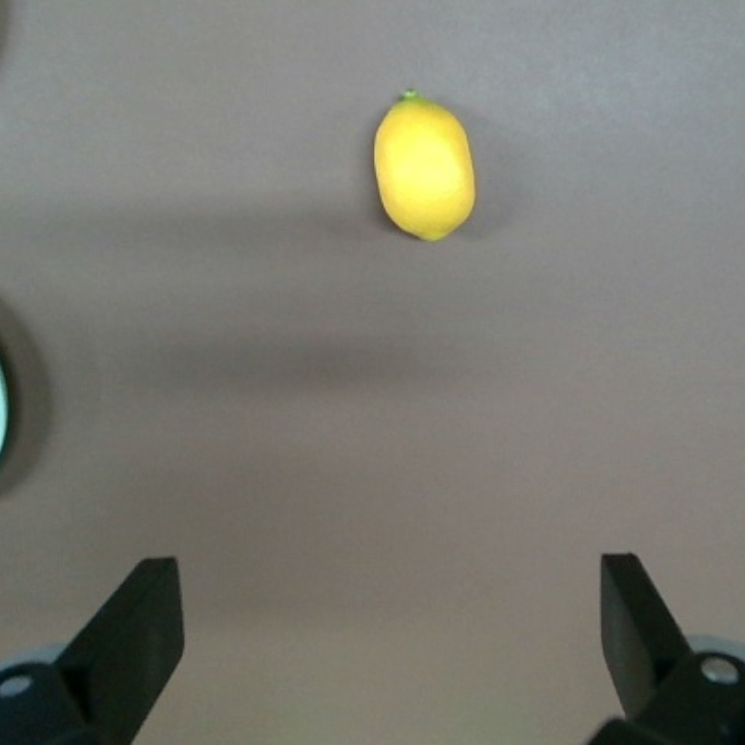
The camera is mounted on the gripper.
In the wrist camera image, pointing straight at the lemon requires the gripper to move up.
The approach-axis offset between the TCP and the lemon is 10.8 inches.
